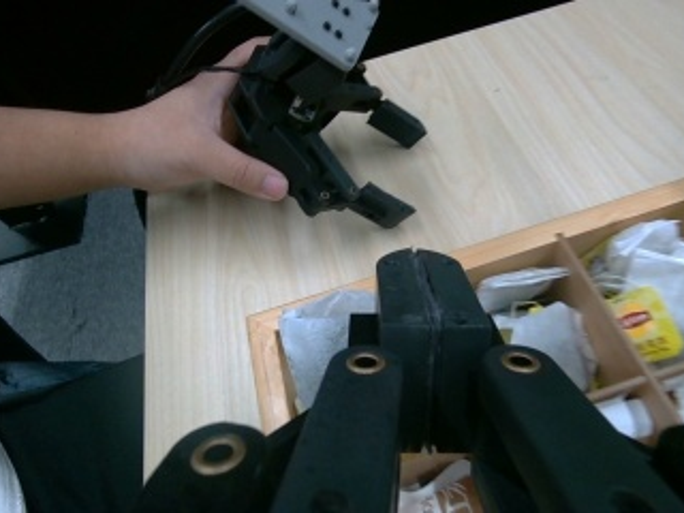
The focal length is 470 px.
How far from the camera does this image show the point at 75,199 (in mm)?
1372

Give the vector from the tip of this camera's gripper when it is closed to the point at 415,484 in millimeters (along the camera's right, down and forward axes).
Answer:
(16, 92, 90)

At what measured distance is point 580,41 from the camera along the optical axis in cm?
39.3

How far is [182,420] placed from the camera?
0.901 ft

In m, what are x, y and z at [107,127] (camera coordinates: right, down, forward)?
(-0.141, -0.079, 0.290)

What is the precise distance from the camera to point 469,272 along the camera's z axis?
21.0cm

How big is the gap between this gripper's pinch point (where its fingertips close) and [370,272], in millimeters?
194

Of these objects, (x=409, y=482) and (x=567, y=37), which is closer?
(x=409, y=482)

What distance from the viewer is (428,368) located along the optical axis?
0.083m

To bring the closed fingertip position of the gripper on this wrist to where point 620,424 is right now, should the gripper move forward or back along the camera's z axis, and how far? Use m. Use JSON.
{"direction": "forward", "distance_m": 0.061}

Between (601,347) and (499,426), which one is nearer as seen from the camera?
(499,426)

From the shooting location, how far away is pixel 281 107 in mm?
277

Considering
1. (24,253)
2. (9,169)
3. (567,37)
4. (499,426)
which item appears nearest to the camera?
(499,426)

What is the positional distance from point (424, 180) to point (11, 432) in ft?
1.141

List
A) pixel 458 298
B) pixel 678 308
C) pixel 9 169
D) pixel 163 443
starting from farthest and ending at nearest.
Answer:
pixel 9 169 → pixel 163 443 → pixel 678 308 → pixel 458 298

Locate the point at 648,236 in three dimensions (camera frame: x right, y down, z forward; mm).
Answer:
(138, -9, 198)

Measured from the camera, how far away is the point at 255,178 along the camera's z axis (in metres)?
0.280

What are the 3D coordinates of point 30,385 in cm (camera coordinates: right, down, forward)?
(-24.5, 10.2, 38.1)

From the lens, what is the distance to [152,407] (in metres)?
0.283

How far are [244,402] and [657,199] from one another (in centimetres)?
24.2

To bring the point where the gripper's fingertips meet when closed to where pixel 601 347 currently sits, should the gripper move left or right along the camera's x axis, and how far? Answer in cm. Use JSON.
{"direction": "right", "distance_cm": 9.7}

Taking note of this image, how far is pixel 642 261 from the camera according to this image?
0.193 m

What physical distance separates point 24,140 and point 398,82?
279 millimetres

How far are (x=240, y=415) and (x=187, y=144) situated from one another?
6.34 inches

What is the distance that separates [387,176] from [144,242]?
1.049m

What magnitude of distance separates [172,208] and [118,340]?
851 mm

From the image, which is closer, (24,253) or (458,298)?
(458,298)
